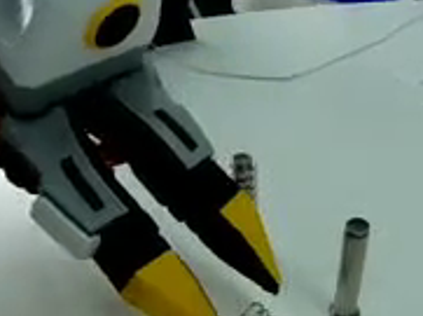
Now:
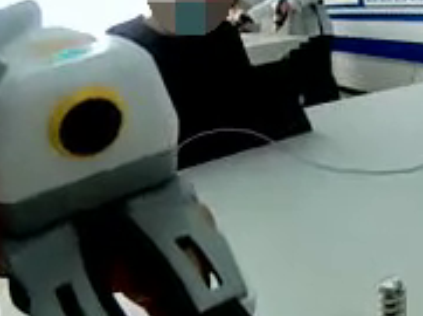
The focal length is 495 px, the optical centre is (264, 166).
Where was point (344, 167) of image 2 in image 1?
[220, 71]
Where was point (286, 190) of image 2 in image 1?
hidden
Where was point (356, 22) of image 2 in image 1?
out of view
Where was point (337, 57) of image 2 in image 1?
out of view
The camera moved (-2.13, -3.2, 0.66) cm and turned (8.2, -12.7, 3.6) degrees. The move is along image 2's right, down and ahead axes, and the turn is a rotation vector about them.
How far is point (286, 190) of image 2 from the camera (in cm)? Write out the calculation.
Match in image 1: hidden, so can't triangulate
Depth ≈ 55.5 cm
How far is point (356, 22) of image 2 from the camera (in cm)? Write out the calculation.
Match in image 1: out of view, so can't triangulate
Depth ≈ 388.4 cm
